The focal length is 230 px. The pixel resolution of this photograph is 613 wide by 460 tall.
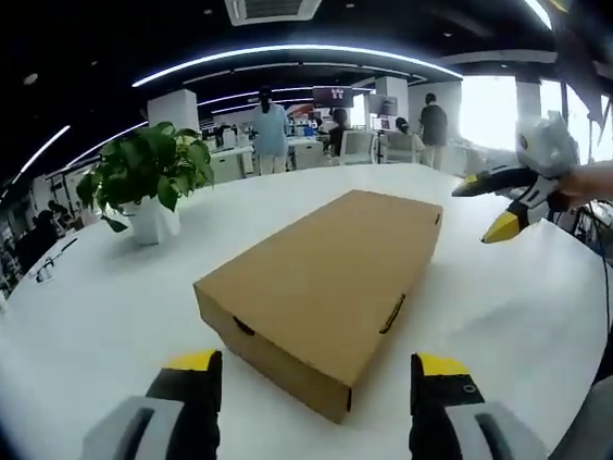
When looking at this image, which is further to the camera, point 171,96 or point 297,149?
point 171,96

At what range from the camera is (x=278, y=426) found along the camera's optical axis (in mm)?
136

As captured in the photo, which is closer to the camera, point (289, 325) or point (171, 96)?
point (289, 325)

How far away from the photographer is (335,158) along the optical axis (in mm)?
2600

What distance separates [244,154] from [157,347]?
11.066ft

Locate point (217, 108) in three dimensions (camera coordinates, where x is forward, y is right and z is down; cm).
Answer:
(552.7, -253.3, -350.1)

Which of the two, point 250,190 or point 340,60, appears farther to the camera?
point 340,60

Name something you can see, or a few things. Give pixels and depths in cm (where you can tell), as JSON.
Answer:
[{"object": "closed brown cardboard shoe box", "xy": [328, 281], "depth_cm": 17.2}, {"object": "white table", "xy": [89, 324]}, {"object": "potted green plant", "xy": [146, 181], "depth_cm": 39.6}]

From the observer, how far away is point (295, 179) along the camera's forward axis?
0.894 metres

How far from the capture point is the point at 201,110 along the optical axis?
5.410m

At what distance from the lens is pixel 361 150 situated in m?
2.477

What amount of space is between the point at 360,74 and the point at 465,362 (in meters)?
6.406

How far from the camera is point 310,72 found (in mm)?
4753

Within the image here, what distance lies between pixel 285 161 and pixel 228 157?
2.621 ft

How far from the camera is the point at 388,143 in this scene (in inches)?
117.55

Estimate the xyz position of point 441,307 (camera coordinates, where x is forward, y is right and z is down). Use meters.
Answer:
(0.238, 0.169, 0.094)

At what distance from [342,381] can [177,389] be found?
0.078 metres

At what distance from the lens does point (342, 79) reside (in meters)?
5.343
